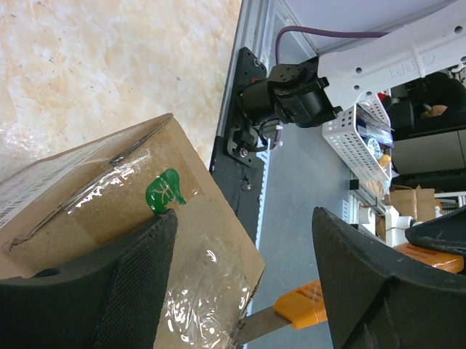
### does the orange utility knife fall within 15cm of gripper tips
yep

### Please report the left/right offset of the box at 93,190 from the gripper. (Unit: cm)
left 5.5cm

